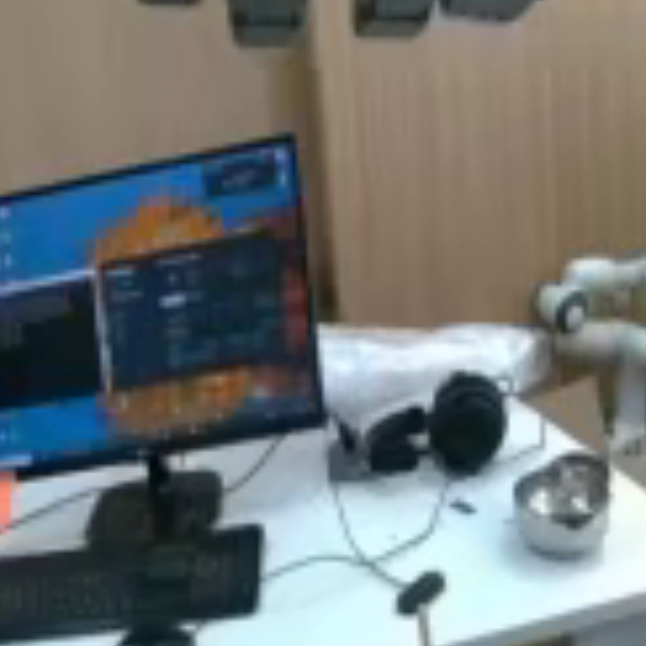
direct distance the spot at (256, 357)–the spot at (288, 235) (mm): 140
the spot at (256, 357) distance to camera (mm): 1051
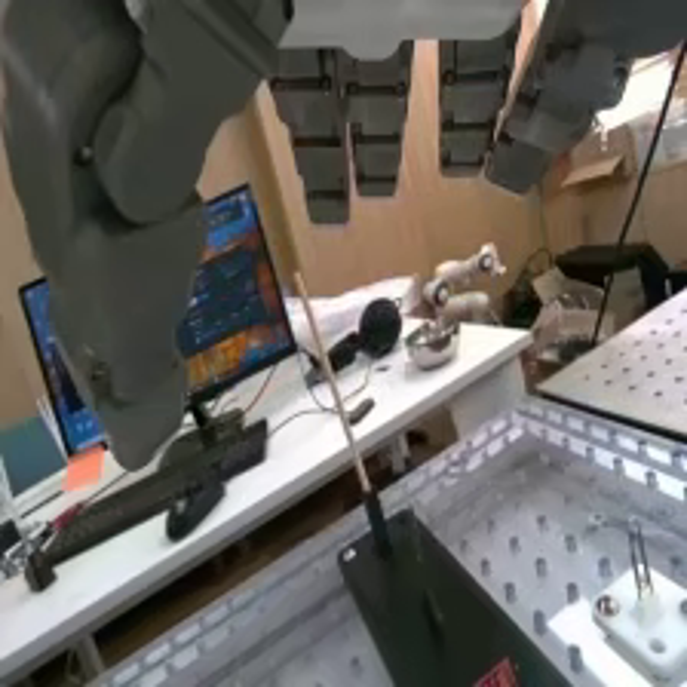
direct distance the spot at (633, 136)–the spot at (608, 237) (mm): 484
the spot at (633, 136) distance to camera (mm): 2556
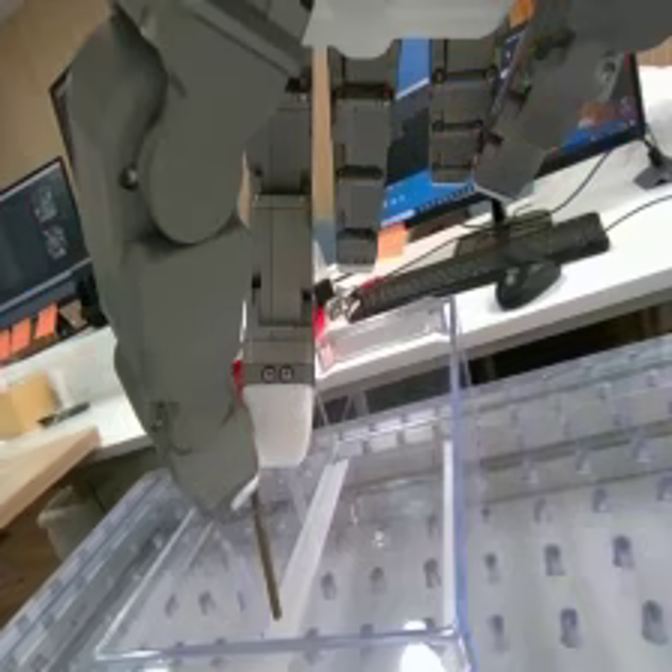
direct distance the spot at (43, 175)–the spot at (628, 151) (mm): 1634
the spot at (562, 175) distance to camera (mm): 1049
